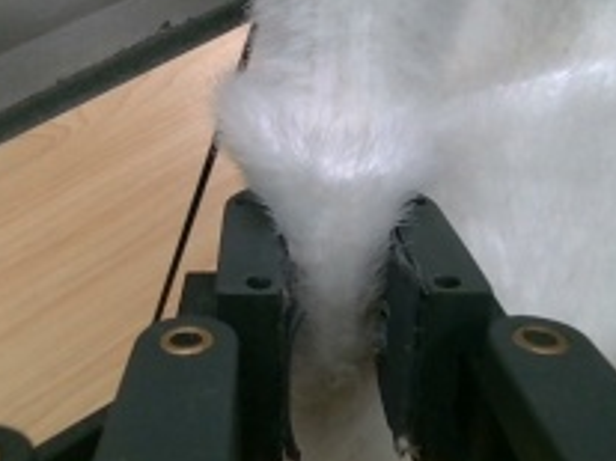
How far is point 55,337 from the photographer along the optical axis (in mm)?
314

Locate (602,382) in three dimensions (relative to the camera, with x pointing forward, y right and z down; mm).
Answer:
(63, 28, 14)

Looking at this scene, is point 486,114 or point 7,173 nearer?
point 486,114

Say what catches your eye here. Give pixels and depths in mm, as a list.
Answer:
- white beanie [519, 69]: 102 mm

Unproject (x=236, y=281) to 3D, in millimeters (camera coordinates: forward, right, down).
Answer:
(78, -9, 6)

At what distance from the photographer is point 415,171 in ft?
0.310

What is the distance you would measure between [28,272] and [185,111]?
0.494 ft

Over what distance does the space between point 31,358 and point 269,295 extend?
0.271 m

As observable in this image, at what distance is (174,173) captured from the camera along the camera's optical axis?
38.7 cm

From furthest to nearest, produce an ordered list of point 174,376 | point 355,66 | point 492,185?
point 492,185
point 355,66
point 174,376

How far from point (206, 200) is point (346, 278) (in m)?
0.288

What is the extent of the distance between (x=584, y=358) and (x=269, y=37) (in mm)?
56

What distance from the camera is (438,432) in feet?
0.266

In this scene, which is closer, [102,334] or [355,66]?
[355,66]

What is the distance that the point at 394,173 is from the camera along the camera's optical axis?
0.301ft

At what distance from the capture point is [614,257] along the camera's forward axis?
0.458ft

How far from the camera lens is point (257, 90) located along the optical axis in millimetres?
91

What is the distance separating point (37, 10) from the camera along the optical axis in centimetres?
155.7
